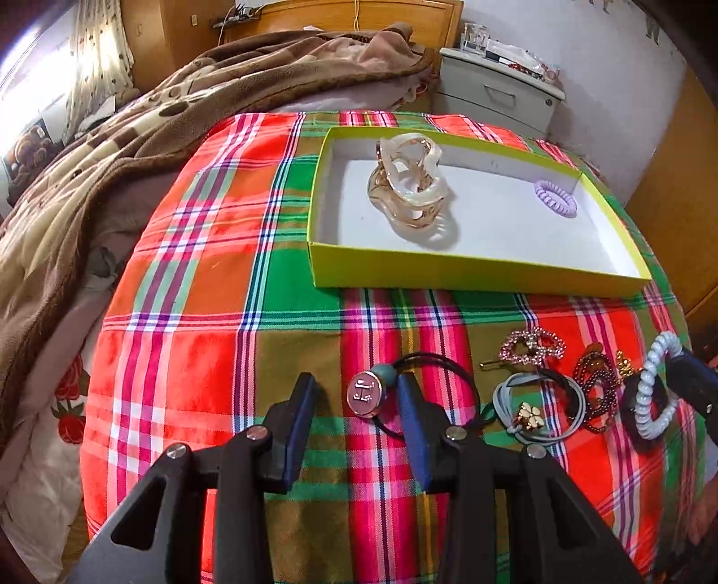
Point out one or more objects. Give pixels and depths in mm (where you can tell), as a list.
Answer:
- yellow-green box [449, 269]: 133 mm
- brown blanket [135, 148]
- gold flower [530, 411]: 107 mm
- purple spiral hair tie [555, 197]
- pink rhinestone clip [532, 346]: 128 mm
- dark bead bracelet [597, 395]

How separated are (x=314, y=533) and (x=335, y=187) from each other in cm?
21.8

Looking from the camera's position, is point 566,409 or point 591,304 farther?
point 591,304

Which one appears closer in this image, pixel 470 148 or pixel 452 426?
pixel 452 426

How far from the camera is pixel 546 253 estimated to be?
6.79 inches

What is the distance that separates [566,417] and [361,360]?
0.413 feet

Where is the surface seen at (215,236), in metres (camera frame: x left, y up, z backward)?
(0.098, 0.051, -0.172)

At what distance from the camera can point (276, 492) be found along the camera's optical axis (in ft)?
0.210

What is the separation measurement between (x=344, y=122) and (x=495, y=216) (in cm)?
20.3

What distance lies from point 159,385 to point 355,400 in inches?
4.14

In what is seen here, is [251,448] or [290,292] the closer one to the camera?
[251,448]

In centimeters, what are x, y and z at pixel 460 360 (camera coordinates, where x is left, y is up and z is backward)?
(-5.4, -2.6, -13.2)

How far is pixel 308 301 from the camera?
0.483ft

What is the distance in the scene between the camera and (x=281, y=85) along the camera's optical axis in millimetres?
375

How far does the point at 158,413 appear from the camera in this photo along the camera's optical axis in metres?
0.109

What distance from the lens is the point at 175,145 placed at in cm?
29.4

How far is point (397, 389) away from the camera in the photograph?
118 millimetres

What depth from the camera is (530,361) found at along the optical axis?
0.396 feet
